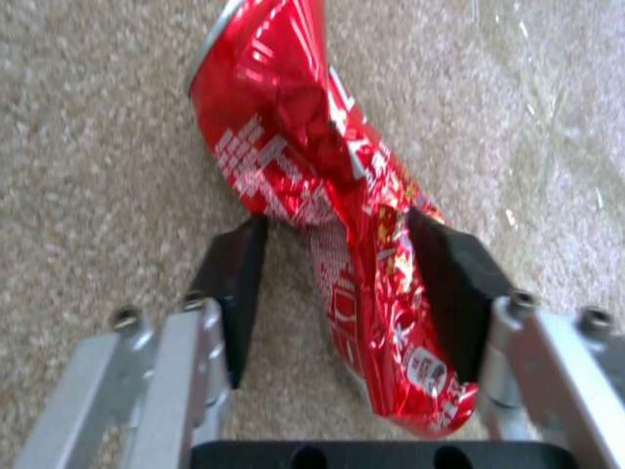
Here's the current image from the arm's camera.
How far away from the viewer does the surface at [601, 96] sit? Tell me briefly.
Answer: Depth: 28.6 cm.
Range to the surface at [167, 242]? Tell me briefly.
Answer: 11.0 cm or so.
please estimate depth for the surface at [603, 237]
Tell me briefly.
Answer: Somewhere near 26.8 cm.
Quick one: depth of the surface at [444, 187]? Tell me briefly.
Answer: 18.1 cm or so.
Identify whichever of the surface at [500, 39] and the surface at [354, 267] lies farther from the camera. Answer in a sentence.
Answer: The surface at [500, 39], it's more distant.
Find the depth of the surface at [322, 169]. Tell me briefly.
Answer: Depth: 11.5 cm.
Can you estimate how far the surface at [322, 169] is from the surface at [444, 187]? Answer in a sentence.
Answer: It's about 9.7 cm.
